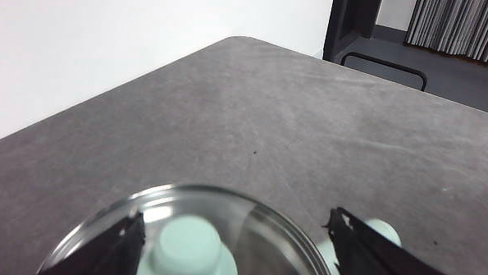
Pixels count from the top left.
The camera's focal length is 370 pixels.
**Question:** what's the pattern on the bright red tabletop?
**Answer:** the tabletop is grey, not red

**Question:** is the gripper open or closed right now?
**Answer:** it looks open

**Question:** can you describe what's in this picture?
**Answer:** a wrist camera view of a grey tabletop with a round, shiny metal-rimmed item holding something pale green at the bottom, another pale green object near the dark gripper fingers, and a white surface behind.

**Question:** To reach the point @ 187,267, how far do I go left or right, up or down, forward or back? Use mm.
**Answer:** left by 24 mm, down by 44 mm and forward by 30 mm

